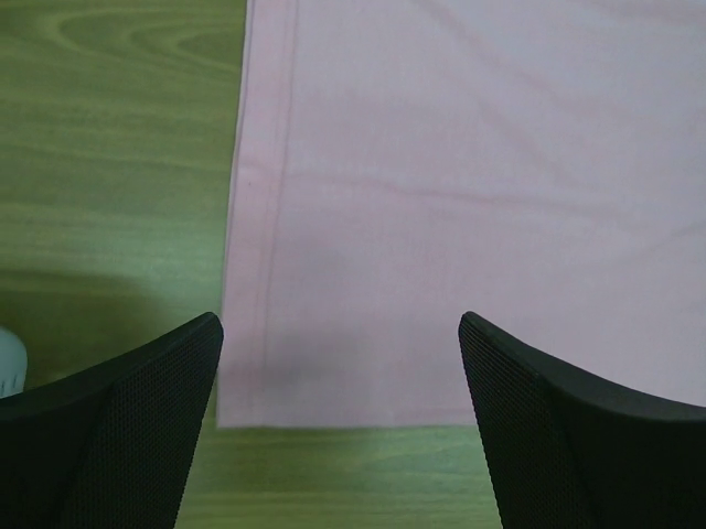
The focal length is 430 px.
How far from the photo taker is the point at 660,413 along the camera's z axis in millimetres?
64

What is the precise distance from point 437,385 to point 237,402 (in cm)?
10.2

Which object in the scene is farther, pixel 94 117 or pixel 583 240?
pixel 583 240

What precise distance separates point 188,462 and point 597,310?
0.227 metres

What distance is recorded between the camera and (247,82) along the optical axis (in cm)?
22.6

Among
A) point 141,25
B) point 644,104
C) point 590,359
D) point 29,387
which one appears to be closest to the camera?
point 29,387

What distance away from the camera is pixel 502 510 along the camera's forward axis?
0.109m

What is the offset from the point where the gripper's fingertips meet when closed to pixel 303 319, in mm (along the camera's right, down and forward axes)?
(-20, 6, 71)

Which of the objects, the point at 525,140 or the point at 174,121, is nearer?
the point at 174,121

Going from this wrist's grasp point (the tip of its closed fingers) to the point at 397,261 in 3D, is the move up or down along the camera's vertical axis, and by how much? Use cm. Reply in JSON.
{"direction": "up", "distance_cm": 2.3}

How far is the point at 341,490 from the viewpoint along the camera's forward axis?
0.703 ft

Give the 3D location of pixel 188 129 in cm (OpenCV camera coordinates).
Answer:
(-8.6, -7.2, 21.9)

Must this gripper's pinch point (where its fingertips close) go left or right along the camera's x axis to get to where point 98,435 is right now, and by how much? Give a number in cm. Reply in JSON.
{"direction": "left", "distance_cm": 4.2}

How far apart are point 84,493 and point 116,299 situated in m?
0.148

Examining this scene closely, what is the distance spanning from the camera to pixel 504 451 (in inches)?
4.21

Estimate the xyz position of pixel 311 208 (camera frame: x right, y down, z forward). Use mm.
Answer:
(-23, -32, 226)

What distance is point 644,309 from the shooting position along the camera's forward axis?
0.253m

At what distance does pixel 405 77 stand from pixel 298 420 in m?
0.193

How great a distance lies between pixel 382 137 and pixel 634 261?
0.167 m

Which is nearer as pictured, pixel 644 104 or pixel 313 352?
pixel 313 352

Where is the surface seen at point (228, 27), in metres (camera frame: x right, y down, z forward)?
(-0.068, -0.129, 0.228)

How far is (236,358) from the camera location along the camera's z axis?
0.697ft

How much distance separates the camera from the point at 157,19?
222mm

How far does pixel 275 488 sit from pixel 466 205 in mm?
177

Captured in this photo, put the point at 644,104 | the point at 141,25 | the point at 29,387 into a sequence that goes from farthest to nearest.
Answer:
the point at 644,104
the point at 141,25
the point at 29,387

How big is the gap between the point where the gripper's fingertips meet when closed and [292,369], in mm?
78

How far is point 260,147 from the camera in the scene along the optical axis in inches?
8.82
